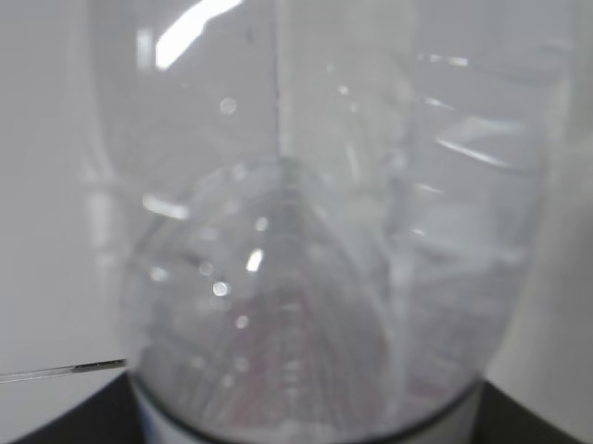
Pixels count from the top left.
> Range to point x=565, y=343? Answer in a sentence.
From the look of it, point x=565, y=343 is 0.191 m from the camera.
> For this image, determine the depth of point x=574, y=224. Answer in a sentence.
From the viewpoint of this photo, point x=574, y=224 is 0.184 m away.
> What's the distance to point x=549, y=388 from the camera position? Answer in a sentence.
The distance between the camera and point x=549, y=388 comes out to 0.203 m.
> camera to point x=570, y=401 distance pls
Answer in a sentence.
From the viewpoint of this photo, point x=570, y=401 is 0.190 m away.
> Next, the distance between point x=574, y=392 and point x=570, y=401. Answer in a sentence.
Point x=570, y=401 lies at a distance from point x=574, y=392 of about 0.005 m.
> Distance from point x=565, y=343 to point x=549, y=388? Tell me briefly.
From point x=549, y=388 to point x=565, y=343 it is 0.026 m.
